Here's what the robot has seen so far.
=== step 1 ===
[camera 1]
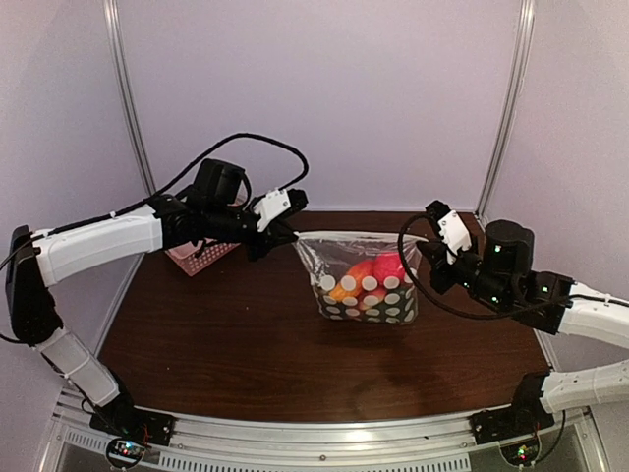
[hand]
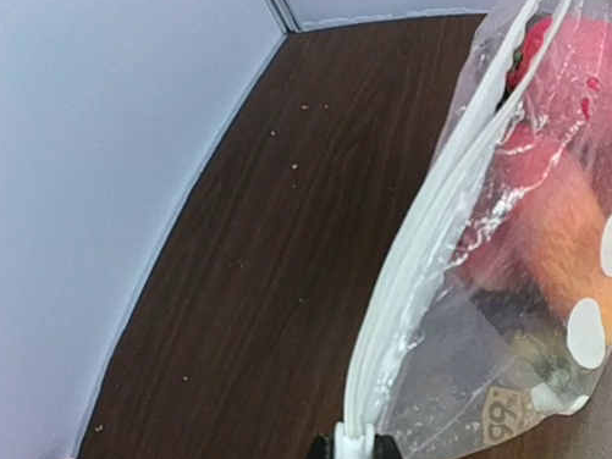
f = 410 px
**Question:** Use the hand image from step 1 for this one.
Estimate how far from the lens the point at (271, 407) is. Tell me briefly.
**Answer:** About 35.3 centimetres.

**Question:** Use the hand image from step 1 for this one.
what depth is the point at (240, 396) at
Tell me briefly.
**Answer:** Its depth is about 37.2 centimetres.

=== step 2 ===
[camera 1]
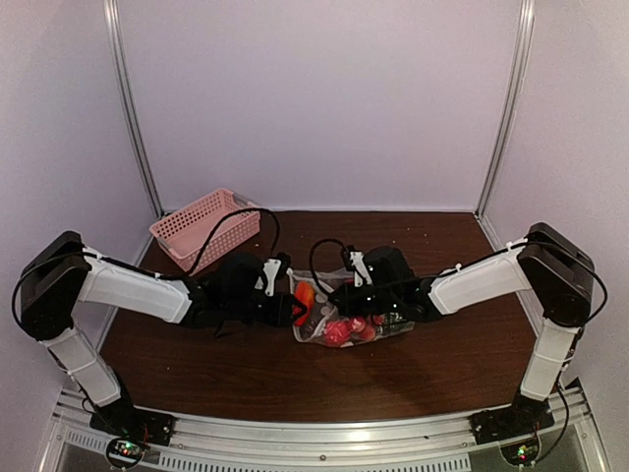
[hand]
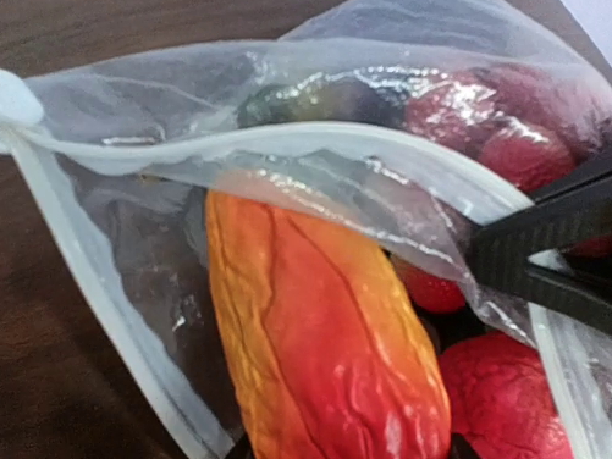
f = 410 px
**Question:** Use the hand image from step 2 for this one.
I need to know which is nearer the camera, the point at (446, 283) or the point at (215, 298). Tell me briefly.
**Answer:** The point at (215, 298) is closer to the camera.

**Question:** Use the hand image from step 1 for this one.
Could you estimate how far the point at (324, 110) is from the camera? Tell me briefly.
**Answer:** About 54.5 centimetres from the camera.

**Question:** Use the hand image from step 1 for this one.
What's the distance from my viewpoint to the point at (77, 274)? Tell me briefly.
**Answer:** That's 46.2 centimetres.

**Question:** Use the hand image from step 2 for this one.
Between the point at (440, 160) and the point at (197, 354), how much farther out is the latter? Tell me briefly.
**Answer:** Approximately 3.9 centimetres.

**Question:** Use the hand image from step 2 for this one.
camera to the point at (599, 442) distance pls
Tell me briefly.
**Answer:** The depth is 9.1 centimetres.

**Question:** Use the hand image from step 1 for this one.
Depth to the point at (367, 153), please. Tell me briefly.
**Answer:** Maybe 46.8 centimetres.

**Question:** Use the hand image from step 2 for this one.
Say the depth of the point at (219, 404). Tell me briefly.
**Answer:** 13.1 centimetres from the camera.

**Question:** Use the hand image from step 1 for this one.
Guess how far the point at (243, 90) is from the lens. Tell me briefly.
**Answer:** 68.6 centimetres, roughly.

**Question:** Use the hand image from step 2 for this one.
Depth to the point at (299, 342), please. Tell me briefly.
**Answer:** Around 7.9 centimetres.

